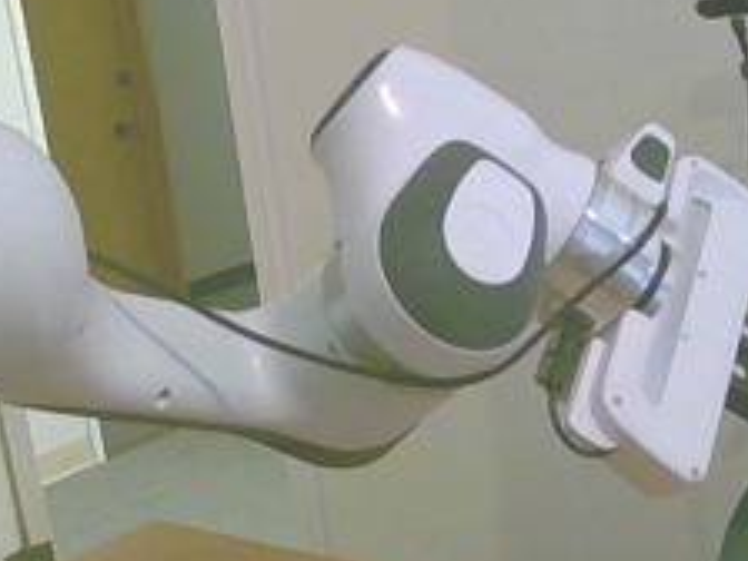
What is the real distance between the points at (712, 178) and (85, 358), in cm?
38.4
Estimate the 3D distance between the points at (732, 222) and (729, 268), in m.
0.032
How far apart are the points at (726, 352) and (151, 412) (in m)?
0.310
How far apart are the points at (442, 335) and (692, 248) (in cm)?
21.1
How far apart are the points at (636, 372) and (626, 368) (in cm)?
0.9
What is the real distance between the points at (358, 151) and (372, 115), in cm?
1.9
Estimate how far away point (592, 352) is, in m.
0.677
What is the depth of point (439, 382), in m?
0.612
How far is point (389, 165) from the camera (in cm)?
61.6
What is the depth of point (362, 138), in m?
0.628
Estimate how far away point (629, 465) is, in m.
0.671
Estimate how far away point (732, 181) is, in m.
0.746
